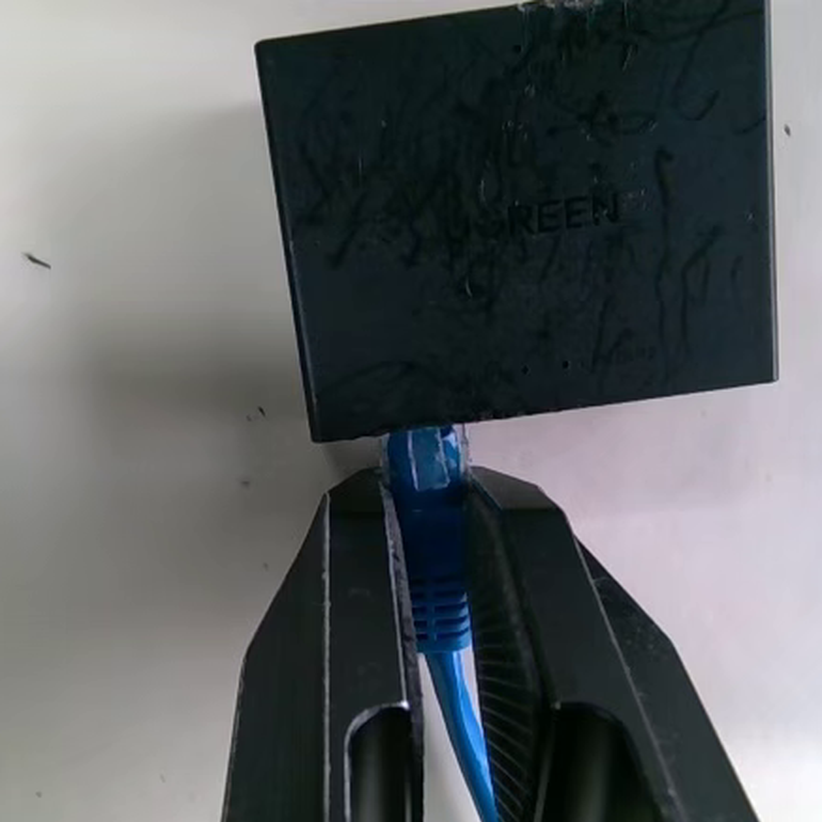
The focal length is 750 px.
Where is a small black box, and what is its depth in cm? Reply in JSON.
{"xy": [525, 192], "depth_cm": 7.3}
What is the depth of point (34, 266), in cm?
9.6
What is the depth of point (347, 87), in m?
0.071
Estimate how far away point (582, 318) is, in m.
0.075
